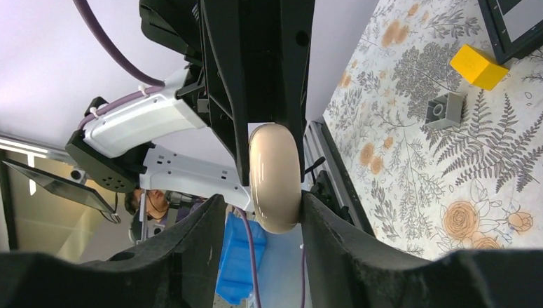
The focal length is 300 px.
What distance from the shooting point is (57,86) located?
72.0 cm

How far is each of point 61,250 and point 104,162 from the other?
3.635 metres

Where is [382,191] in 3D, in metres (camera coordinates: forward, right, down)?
(0.441, 0.160, 0.054)

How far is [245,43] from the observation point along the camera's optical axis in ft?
0.636

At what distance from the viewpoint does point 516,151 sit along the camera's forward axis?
0.271 m

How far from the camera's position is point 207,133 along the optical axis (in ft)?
2.686

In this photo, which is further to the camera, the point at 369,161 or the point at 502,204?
the point at 369,161

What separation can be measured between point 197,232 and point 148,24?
0.777 ft

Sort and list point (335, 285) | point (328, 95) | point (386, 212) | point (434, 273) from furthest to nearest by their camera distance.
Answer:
point (328, 95) → point (386, 212) → point (335, 285) → point (434, 273)

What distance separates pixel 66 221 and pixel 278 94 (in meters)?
3.742

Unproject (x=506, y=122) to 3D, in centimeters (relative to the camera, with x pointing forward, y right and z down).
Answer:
(28.8, 22.1, -3.0)

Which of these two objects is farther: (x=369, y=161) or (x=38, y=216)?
(x=38, y=216)

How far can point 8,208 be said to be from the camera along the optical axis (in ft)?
9.265

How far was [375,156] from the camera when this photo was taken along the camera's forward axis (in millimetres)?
482

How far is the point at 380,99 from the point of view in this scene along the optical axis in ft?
1.691

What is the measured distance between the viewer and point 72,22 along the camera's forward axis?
643 mm

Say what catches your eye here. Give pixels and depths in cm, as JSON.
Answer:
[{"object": "grey brick", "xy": [445, 110], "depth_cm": 34.2}]

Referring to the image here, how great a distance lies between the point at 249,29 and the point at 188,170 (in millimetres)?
331
